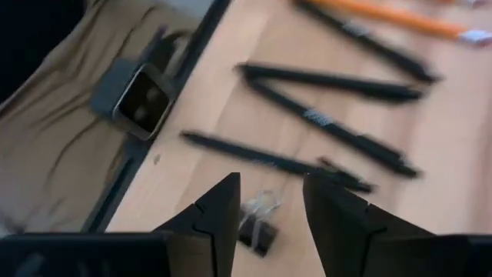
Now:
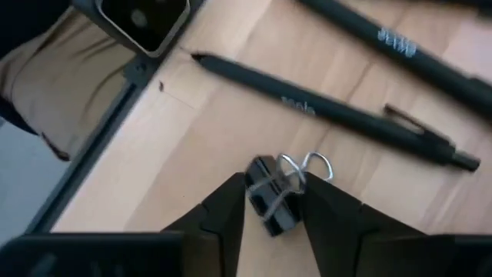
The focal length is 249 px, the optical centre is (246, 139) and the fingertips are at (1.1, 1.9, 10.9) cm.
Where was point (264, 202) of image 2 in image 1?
[249, 236]
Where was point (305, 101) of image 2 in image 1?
[269, 159]
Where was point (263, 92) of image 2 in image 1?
[237, 155]
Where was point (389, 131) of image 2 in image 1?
[324, 174]
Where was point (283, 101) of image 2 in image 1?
[253, 160]
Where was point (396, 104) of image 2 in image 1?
[326, 156]
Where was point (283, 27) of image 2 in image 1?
[244, 107]
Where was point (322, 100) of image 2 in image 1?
[280, 158]
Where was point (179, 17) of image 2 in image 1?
[166, 109]
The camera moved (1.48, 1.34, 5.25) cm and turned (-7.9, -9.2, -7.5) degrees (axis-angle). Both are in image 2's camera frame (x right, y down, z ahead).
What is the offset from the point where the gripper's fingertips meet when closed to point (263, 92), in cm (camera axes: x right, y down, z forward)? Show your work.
Same point in image 1: (237, 155)
Lens distortion: small
Corrected for the turn = (237, 155) rotated by (7.9, 9.2, 7.5) degrees = (277, 122)
Parallax in y = 122 - 92 = 30 px
Pixels from centre = 122 - 139 = -17 px
Depth = (focal length × move down - pixels from centre × move ahead) / parallax = (249 × 1.34 - (-17) × 5.25) / 30 = (333.66 - (-89.25)) / 30 = 422.91 / 30 = 14.1 cm
Right of the camera = (x - centre x) × depth / focal length = (263 - 246) × 14.1 / 249 = 1.0 cm
Down from the camera = (y - centre y) × depth / focal length = (92 - 139) × 14.1 / 249 = -2.7 cm
From the fingertips = (right, down, depth) - fingertips = (1.0, -2.7, 14.1) - (1.1, 1.9, 10.9) = (-0.1, -4.6, 3.2) cm
Would closing now pinch that exact spot? no
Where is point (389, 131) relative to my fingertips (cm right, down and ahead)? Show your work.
Same point in image 1: (324, 174)
Lens distortion: small
Corrected for the turn = (324, 174) rotated by (7.9, 9.2, 7.5) degrees = (366, 154)
Parallax in x = 366 - 389 = -23 px
Pixels from centre = 366 - 246 = 120 px
Depth = (focal length × move right - pixels from centre × move ahead) / parallax = (249 × 1.48 - 120 × 5.25) / (-23) = (368.52 - 630) / (-23) = -261.48 / (-23) = 11.4 cm
Right of the camera = (x - centre x) × depth / focal length = (389 - 246) × 11.4 / 249 = 6.5 cm
Down from the camera = (y - centre y) × depth / focal length = (131 - 139) × 11.4 / 249 = -0.4 cm
From the fingertips = (right, down, depth) - fingertips = (6.5, -0.4, 11.4) - (1.1, 1.9, 10.9) = (5.4, -2.3, 0.5) cm
Would closing now pinch that exact spot? no
